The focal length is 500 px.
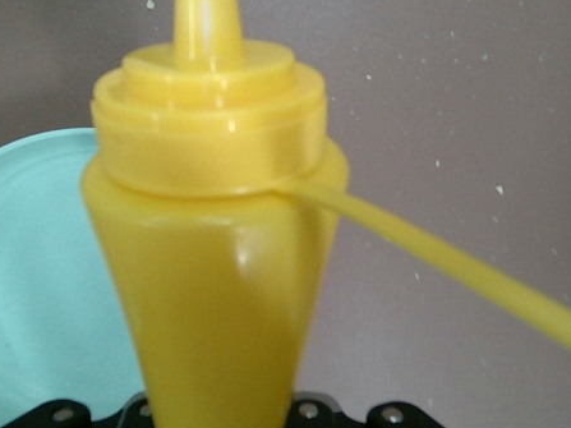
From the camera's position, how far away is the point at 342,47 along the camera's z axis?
27.8 cm

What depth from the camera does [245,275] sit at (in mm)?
102

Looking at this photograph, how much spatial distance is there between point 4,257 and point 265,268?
0.759 ft

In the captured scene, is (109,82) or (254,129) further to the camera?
(109,82)

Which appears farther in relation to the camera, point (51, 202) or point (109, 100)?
point (51, 202)

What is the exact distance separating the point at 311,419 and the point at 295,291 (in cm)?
3.0

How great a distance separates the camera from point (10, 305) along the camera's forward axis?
11.18 inches

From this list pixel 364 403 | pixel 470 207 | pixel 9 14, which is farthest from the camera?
pixel 364 403

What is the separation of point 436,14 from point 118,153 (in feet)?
0.786

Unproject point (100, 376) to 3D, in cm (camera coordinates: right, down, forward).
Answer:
(-11.4, 10.0, 30.4)

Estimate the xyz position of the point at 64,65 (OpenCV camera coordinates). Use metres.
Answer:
(-0.118, -0.079, 0.258)

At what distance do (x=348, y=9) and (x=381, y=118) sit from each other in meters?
0.065

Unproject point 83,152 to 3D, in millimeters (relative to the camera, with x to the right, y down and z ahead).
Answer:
(-109, -33, 263)

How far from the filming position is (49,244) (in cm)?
27.7

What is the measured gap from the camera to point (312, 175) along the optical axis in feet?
0.885

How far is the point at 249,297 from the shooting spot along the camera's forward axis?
102mm

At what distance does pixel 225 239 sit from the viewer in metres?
0.100

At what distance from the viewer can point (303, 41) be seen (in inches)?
10.79

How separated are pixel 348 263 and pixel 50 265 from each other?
0.178 metres

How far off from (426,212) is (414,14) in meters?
0.119

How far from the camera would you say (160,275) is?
96 mm

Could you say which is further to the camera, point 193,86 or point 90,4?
point 90,4

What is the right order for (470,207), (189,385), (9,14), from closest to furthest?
(189,385) → (9,14) → (470,207)
